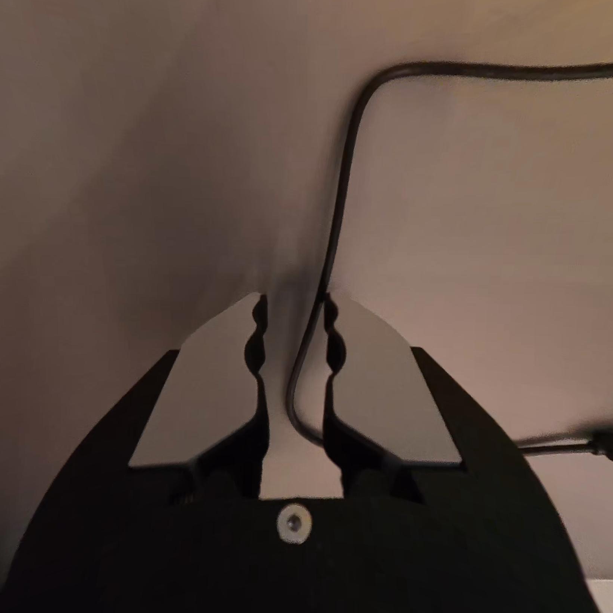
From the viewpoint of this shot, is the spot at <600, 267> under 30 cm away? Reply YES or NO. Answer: YES
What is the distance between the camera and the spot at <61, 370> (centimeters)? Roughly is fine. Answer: 16
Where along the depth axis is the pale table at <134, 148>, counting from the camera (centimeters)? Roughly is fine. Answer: 14
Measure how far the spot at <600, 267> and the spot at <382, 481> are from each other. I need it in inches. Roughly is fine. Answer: 7
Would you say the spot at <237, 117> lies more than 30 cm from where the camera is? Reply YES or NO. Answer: NO
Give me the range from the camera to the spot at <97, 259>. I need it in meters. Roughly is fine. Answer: 0.15
